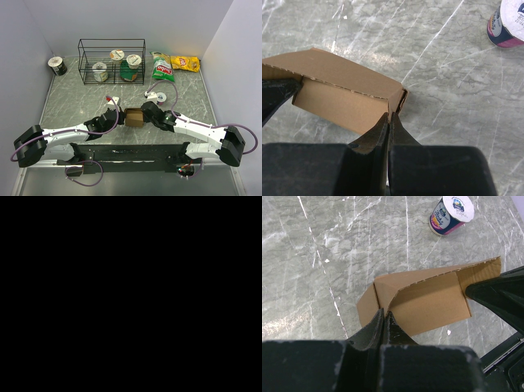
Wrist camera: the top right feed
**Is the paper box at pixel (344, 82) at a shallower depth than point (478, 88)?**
yes

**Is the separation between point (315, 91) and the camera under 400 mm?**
yes

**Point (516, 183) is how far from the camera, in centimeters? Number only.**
24.4

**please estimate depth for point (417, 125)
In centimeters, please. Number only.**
25.8

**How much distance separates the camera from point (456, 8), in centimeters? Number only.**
24.3

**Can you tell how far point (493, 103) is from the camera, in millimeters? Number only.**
242

